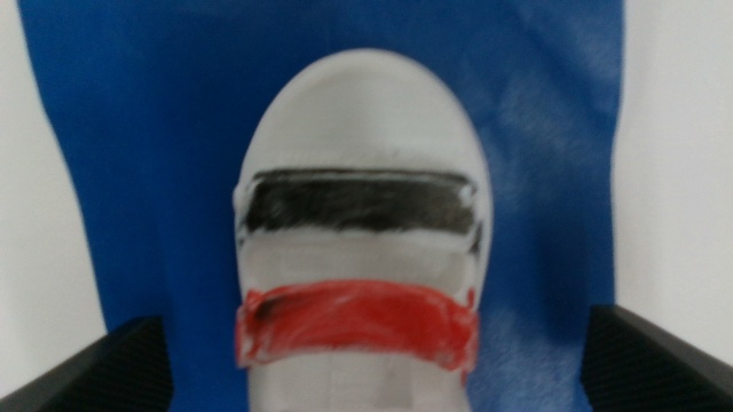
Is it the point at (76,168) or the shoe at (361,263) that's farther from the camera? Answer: The point at (76,168).
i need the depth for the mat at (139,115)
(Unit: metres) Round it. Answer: About 0.12 metres.
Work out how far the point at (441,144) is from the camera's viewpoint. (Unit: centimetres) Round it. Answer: About 11 centimetres.
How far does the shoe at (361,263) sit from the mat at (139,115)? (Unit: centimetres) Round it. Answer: About 6 centimetres.
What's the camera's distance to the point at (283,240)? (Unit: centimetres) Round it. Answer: About 10 centimetres.
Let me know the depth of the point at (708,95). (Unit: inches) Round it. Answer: About 5 inches.
